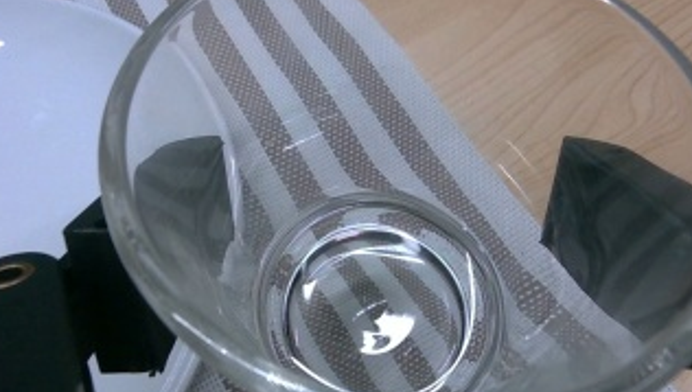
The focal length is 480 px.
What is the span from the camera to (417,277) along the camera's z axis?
15.4cm

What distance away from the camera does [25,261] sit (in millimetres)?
72

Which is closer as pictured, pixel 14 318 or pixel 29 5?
pixel 14 318

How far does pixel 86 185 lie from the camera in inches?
6.49

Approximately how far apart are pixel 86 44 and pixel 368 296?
0.138 m

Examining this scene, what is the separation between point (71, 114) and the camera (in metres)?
0.175

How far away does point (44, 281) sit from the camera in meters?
0.068

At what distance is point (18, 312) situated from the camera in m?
0.063

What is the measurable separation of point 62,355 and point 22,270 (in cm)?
2.2

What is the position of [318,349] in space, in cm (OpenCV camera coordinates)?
(-0.8, 4.5, 14.0)

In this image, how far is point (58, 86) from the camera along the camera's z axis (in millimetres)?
178

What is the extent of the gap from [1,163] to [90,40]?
0.054m

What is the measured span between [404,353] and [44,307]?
100mm

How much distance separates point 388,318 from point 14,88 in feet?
0.526

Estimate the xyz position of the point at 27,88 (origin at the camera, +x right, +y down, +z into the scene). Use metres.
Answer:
(-0.119, -0.040, 0.178)

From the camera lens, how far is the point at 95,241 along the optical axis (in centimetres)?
7.3

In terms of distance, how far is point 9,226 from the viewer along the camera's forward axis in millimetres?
158

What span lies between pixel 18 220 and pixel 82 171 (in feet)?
0.080

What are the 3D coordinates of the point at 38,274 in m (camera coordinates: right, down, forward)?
(-0.044, 0.011, 0.069)
